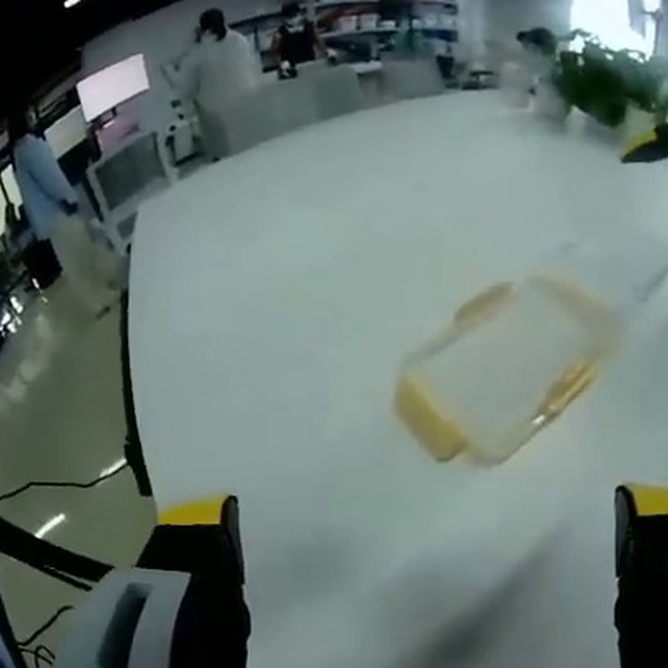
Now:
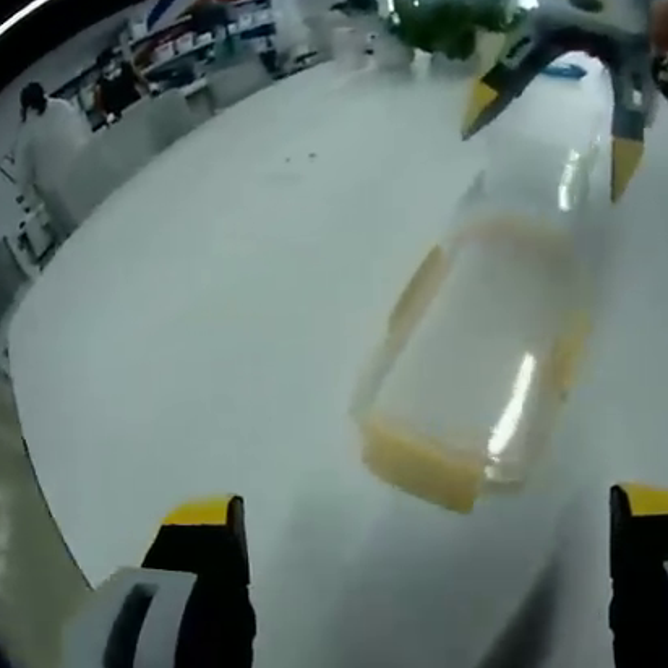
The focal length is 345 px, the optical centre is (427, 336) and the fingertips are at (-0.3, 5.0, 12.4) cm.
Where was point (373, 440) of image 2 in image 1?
[403, 388]
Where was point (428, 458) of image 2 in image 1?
[432, 411]
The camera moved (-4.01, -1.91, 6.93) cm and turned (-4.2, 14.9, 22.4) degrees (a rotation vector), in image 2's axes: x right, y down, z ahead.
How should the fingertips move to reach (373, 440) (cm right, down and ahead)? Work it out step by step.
Same point in image 1: (403, 388)
Lens distortion: small
With the camera's turn undone = (403, 388) rotated by (4.2, -14.9, -22.4) degrees = (330, 388)
Shift in y = 388 - 440 = -52 px
Pixels from centre = 388 - 336 = 52 px
Depth = (focal length × move down - pixels from centre × move ahead) / shift = (345 × (-1.91) - 52 × 6.93) / (-52) = (-658.95 - 360.36) / (-52) = -1019.31 / (-52) = 19.6 cm
Right of the camera ≈ -3.2 cm
Down from the camera ≈ 6.2 cm
From the fingertips = (right, down, depth) - fingertips = (-3.2, 6.2, 19.6) - (-0.3, 5.0, 12.4) = (-2.9, 1.2, 7.2) cm
Between the fingers? no
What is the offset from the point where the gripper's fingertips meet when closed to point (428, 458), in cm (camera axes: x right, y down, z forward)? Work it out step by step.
Same point in image 1: (432, 411)
Lens distortion: small
With the camera's turn undone = (432, 411) rotated by (4.2, -14.9, -22.4) degrees = (367, 396)
Shift in y = 396 - 458 = -62 px
Pixels from centre = 396 - 336 = 60 px
Depth = (focal length × move down - pixels from centre × move ahead) / shift = (345 × (-1.91) - 60 × 6.93) / (-62) = (-658.95 - 415.8) / (-62) = -1074.75 / (-62) = 17.3 cm
Right of the camera ≈ 0.0 cm
Down from the camera ≈ 6.4 cm
From the fingertips = (right, down, depth) - fingertips = (0.0, 6.4, 17.3) - (-0.3, 5.0, 12.4) = (0.3, 1.4, 4.9) cm
Between the fingers? no
